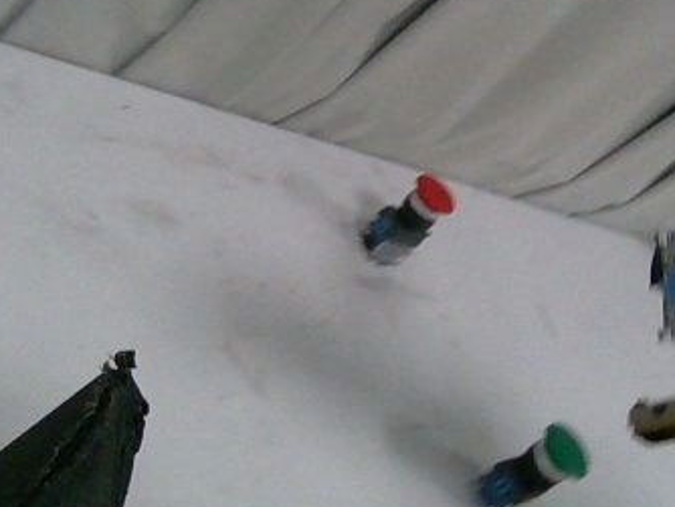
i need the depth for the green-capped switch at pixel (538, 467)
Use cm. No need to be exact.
52 cm
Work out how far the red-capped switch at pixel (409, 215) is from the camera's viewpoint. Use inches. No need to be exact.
24 in
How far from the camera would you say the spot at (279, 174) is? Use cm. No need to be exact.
64 cm
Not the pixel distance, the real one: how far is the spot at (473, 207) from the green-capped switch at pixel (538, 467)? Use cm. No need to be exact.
35 cm
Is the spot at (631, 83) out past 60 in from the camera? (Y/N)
N
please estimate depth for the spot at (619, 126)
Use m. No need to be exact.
0.78 m
